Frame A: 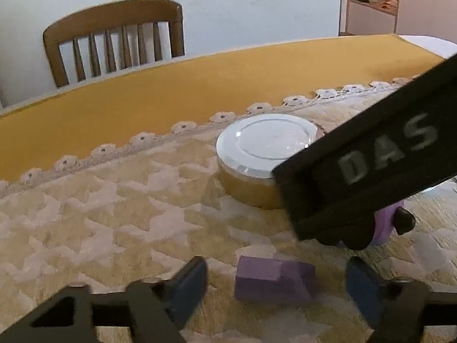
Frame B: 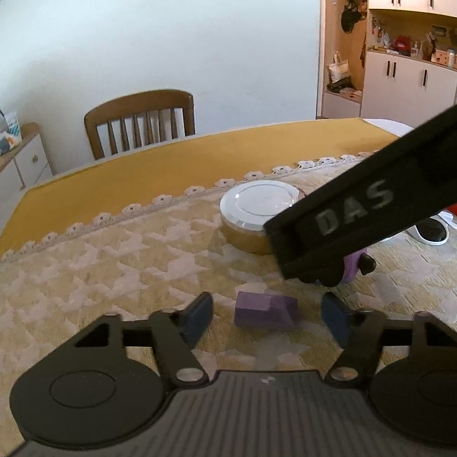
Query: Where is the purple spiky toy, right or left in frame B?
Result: right
